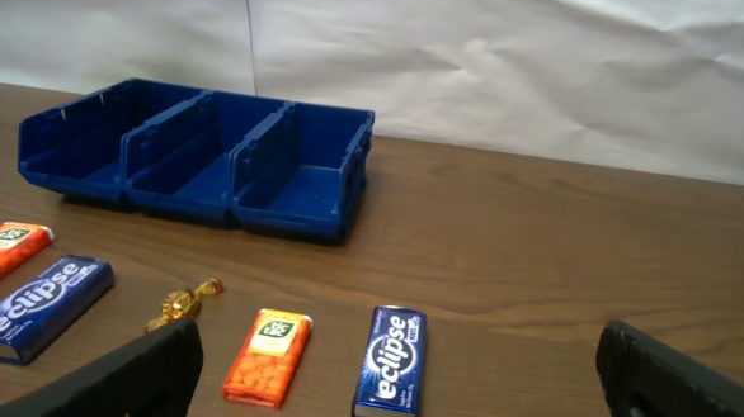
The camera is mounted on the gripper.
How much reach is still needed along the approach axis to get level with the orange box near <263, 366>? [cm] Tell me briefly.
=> Approx. 10.2 centimeters.
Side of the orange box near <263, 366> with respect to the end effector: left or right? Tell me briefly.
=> Confirmed: left.
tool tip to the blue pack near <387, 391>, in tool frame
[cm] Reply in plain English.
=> Should be 1.1 centimeters to the left, 14.2 centimeters down and 8.4 centimeters forward.
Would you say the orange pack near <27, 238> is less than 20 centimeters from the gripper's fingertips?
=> no
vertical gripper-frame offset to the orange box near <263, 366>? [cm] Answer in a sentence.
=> Go 14.5 centimeters down.
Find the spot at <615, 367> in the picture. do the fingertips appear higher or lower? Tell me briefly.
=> The fingertips are higher in the picture.
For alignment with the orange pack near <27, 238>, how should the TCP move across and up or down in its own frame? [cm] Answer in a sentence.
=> The sideways and vertical offset from the gripper's axis to the orange pack near <27, 238> is 30.9 centimeters to the left and 11.8 centimeters down.
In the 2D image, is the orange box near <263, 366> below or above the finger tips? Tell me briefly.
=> The orange box near <263, 366> appears below the finger tips in the 2D image.
